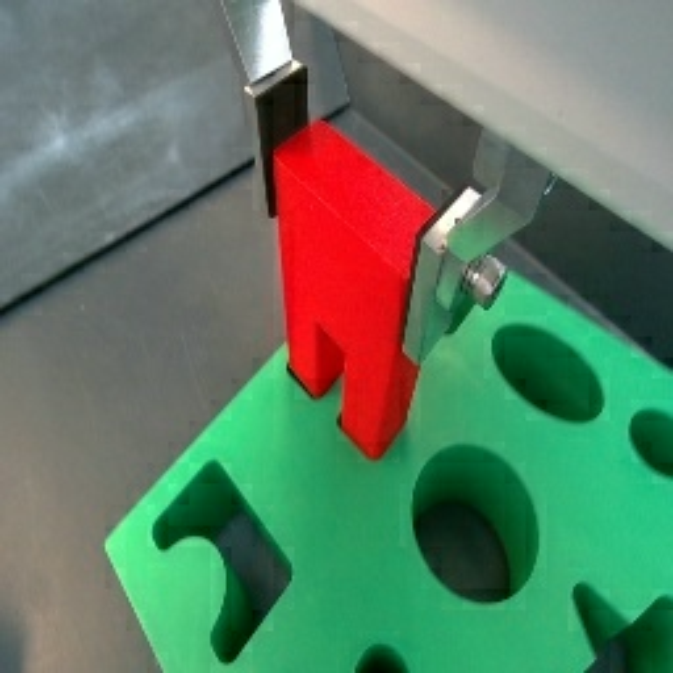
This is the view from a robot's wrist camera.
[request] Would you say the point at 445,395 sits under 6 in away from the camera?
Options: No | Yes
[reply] No
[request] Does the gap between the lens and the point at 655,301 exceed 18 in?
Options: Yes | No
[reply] No
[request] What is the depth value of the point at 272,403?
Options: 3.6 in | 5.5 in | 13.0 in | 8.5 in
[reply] 8.5 in
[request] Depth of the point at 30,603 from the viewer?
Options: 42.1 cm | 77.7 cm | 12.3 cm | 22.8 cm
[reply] 22.8 cm
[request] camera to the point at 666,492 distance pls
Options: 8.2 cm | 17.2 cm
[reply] 17.2 cm
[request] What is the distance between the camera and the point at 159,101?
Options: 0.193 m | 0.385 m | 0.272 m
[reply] 0.385 m
